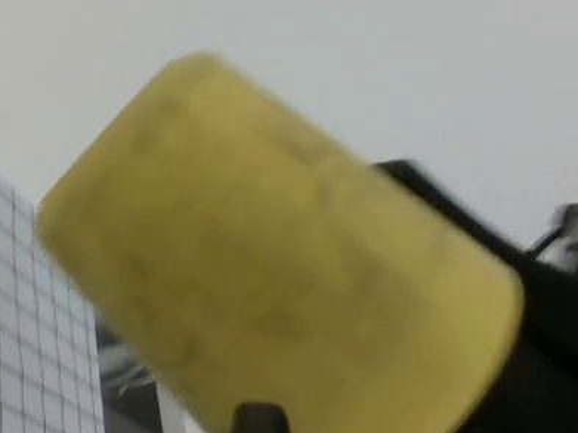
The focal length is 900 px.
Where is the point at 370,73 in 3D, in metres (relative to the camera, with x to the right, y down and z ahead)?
(0.079, -0.140, 0.892)

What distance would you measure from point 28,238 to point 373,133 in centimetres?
42.2

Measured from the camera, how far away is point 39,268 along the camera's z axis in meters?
1.062

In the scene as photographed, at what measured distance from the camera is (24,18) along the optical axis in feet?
2.509

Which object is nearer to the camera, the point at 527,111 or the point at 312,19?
the point at 312,19

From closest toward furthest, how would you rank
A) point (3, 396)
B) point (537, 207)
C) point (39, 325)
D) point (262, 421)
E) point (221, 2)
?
point (262, 421) < point (221, 2) < point (3, 396) < point (39, 325) < point (537, 207)

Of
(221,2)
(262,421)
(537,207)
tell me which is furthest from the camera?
(537,207)

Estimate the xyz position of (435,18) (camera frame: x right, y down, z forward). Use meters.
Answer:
(0.132, -0.180, 0.839)

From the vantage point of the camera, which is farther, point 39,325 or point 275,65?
point 39,325

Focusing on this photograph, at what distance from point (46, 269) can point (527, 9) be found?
24.54 inches

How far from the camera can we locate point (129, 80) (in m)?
0.857

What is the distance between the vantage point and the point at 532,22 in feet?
2.842

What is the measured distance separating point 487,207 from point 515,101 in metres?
0.221

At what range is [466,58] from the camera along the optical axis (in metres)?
0.896

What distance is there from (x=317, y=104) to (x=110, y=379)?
614mm

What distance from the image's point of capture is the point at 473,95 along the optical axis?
95.0 centimetres

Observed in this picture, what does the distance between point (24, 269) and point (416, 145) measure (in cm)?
46.6

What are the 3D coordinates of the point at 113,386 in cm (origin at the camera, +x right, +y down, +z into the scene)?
(-26.6, 25.8, 133.9)

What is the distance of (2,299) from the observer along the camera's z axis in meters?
0.943

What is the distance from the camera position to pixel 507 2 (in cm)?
83.7

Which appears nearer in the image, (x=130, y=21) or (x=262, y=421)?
(x=262, y=421)

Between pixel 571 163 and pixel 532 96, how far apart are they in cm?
16.4

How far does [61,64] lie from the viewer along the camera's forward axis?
32.37 inches
